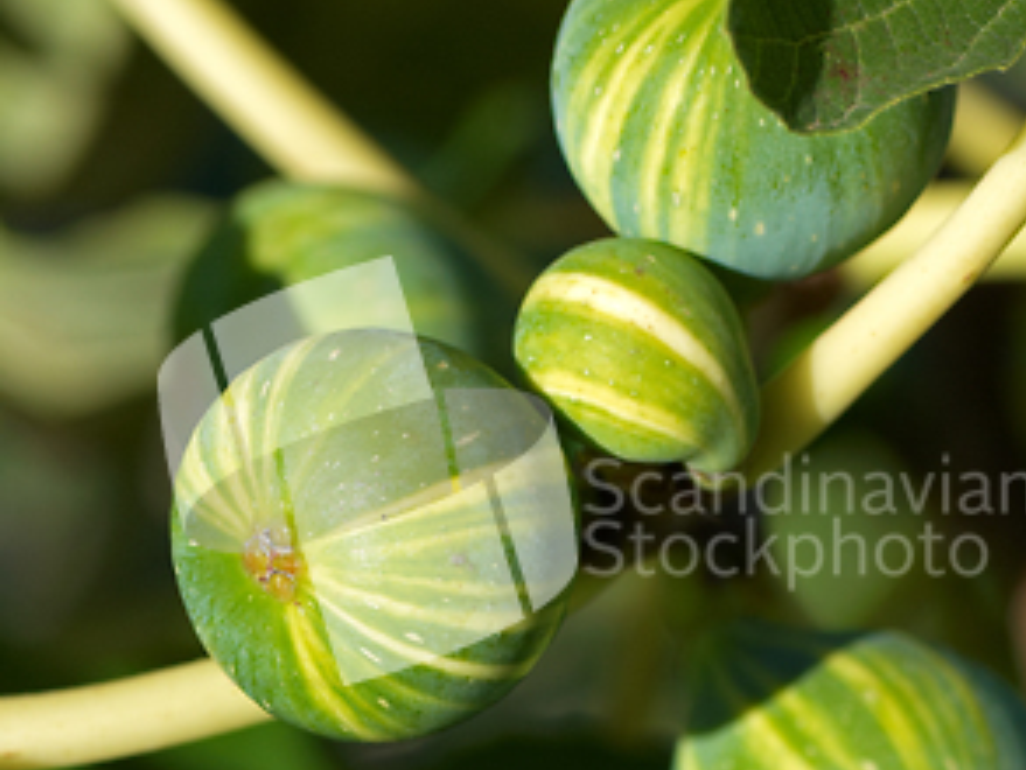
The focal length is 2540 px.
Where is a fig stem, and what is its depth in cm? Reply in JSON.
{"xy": [950, 246], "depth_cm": 22.4}
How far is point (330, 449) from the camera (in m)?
0.209
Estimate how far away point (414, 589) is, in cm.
20.8
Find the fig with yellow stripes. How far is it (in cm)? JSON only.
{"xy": [372, 533], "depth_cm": 20.8}
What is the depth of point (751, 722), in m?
0.255
